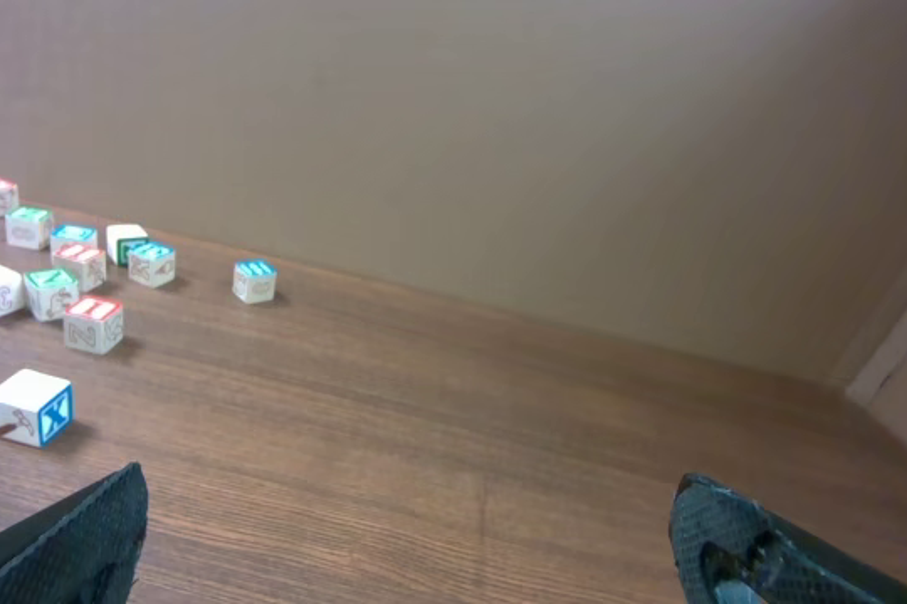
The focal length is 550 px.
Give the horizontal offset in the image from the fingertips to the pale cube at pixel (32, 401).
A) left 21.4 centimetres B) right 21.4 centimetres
A) left 21.4 centimetres
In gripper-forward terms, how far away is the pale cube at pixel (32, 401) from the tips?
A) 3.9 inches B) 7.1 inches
B) 7.1 inches
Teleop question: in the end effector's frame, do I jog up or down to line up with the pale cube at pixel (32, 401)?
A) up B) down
B) down
